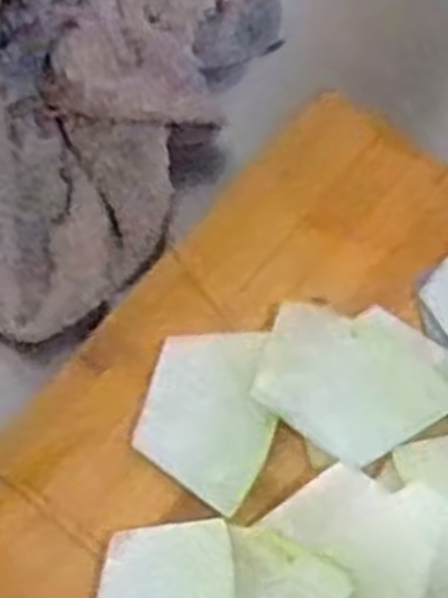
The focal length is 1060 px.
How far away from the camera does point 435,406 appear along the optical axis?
408 mm

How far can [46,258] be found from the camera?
45.5 centimetres

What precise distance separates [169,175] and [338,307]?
0.097 meters

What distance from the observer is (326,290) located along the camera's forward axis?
0.436m

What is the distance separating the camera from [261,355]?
1.378ft

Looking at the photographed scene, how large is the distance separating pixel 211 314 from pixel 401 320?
0.248 feet

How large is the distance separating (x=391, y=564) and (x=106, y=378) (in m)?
0.133

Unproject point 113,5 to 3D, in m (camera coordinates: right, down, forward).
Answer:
(-0.046, -0.121, 0.474)

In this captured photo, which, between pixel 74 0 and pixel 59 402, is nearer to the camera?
pixel 59 402

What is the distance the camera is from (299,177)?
17.96 inches

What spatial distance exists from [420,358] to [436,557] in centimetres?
8.0

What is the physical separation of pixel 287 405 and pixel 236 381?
0.022m

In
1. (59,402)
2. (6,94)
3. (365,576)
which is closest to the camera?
(365,576)

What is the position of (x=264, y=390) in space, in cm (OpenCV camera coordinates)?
(1.6, 3.6, 41.4)

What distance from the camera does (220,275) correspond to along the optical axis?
0.438 metres

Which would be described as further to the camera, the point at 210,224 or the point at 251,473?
the point at 210,224

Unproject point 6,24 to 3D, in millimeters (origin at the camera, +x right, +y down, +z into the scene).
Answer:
(-91, -113, 472)

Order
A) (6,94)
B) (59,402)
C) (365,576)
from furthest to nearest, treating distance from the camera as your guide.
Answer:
(6,94) > (59,402) > (365,576)

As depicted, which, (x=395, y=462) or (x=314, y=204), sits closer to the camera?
(x=395, y=462)

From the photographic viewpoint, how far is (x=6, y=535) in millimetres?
399

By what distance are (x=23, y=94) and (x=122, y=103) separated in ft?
0.152

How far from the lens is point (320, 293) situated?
43.5 cm

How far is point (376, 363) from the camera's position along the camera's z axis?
1.364 ft
